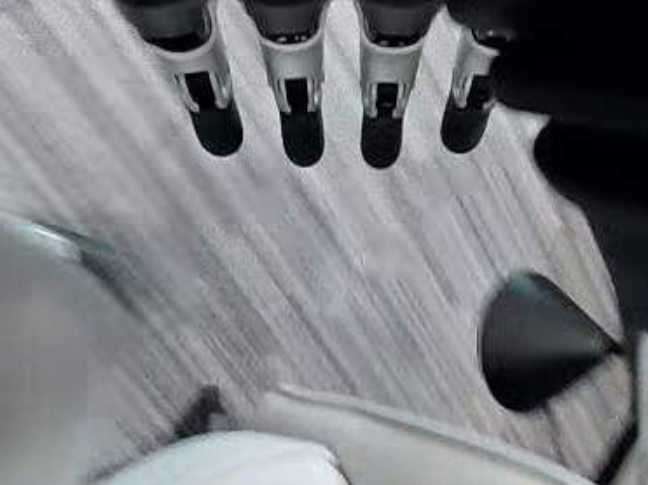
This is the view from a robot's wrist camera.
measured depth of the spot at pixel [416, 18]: 120 millimetres
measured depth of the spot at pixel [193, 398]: 693 millimetres
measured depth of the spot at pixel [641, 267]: 63 millimetres
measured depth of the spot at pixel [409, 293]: 848 millimetres
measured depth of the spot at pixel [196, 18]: 125 millimetres
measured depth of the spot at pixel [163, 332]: 678 millimetres
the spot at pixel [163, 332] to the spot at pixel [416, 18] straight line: 619 millimetres
